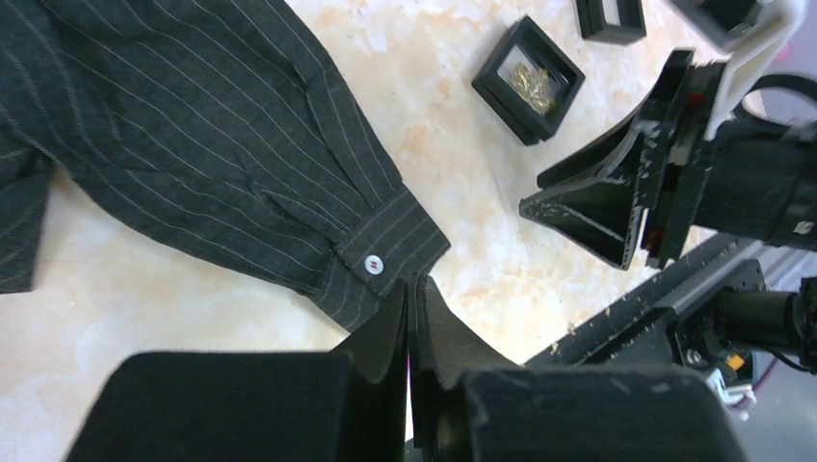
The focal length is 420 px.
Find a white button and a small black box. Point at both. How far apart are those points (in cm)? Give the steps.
White button: at (373, 264), depth ≈ 24.0 cm
Small black box: at (526, 48), depth ≈ 33.0 cm
Gap across the image ≈ 19.9 cm
Depth gap = 33.0 - 24.0 = 9.0 cm
Straight-line distance = sqrt(gap across the image^2 + depth gap^2) = sqrt(19.9^2 + 9.0^2) = 21.8 cm
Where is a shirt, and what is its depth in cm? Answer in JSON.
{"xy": [182, 98], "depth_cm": 20.3}
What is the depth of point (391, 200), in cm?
25.4
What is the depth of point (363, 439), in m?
0.043
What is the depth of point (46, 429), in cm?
17.3
